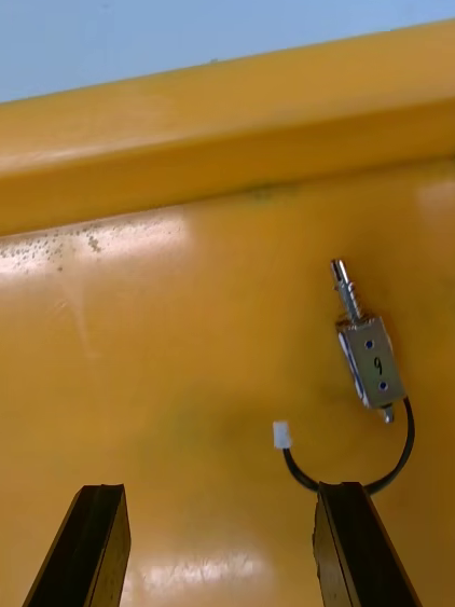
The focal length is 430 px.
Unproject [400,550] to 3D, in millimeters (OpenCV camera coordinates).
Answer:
(69, 98, 169)

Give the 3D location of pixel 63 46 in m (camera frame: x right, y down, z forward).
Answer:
(-0.058, -0.090, 0.145)

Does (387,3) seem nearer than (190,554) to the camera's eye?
Yes

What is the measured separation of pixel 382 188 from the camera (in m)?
0.150

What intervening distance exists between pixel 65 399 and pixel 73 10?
0.459 feet

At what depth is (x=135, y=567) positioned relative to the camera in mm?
170

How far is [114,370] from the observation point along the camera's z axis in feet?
0.525

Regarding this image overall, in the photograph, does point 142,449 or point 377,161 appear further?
point 142,449

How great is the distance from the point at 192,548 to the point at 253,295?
0.104 m

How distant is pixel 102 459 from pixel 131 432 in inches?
0.62

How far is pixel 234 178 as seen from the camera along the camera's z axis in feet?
0.458

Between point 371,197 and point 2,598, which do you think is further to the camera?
point 2,598

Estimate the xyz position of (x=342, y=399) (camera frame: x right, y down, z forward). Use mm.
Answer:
(43, 36, 161)

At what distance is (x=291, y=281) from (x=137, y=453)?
0.088m

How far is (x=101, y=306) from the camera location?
0.514 feet

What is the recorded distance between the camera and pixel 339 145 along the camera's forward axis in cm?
12.9

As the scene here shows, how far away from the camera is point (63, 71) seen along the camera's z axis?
5.75 inches

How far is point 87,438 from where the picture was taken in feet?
0.536

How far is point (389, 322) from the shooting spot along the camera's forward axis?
0.157 meters

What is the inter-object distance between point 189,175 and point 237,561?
14.9 centimetres

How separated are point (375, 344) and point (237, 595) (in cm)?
11.8
